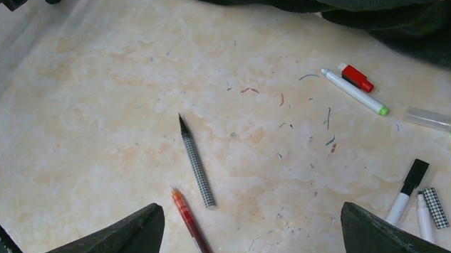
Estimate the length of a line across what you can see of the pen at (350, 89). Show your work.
True size ≈ 8.2 cm
Opposite edges: (321, 70), (387, 113)
Size in pixels = √((387 − 321)² + (113 − 70)²) = 79 px
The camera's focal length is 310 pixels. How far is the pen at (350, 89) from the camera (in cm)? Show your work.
Distance from the camera = focal length × true size ÷ size in pixels = 310 × 8.2 ÷ 79 = 32.2 cm
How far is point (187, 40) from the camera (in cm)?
39.2
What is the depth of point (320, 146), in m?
0.310
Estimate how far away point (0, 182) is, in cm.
41.9
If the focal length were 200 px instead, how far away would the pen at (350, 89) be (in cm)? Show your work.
Distance from the camera = focal length × true size ÷ size in pixels = 200 × 8.2 ÷ 79 = 20.8 cm
